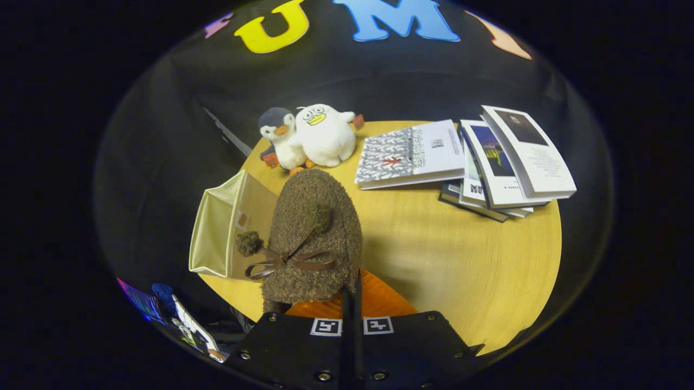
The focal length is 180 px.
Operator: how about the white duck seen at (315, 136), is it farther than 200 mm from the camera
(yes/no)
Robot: Yes.
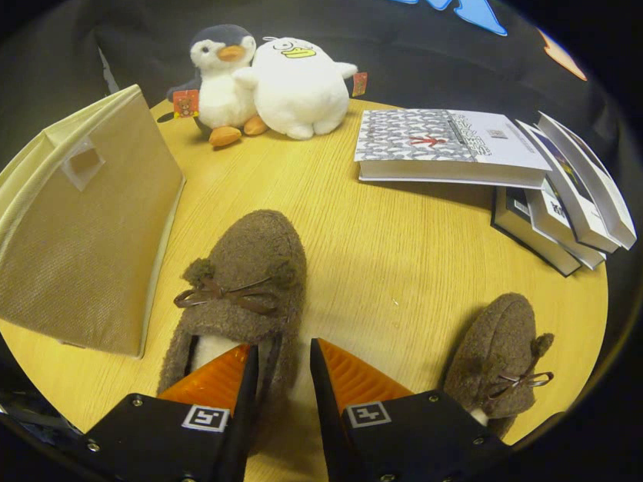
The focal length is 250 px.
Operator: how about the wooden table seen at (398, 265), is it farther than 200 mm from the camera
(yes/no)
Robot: Yes.
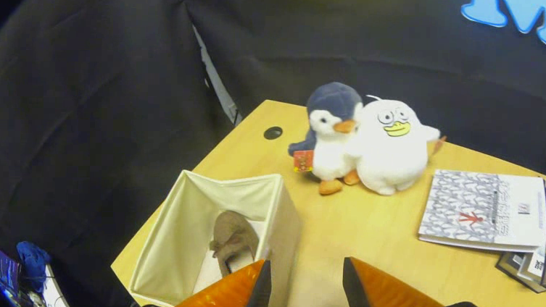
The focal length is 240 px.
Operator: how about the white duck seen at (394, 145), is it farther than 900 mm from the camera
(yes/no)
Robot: No.
